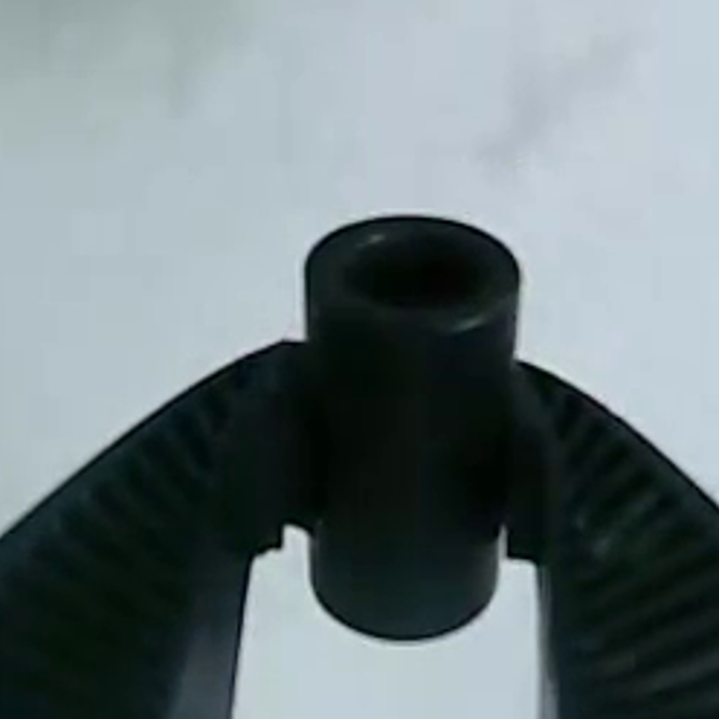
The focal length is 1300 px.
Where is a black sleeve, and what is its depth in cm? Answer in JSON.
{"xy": [413, 387], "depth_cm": 12.2}
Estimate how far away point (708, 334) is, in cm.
22.9
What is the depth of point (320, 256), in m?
0.130
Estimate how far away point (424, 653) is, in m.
0.218
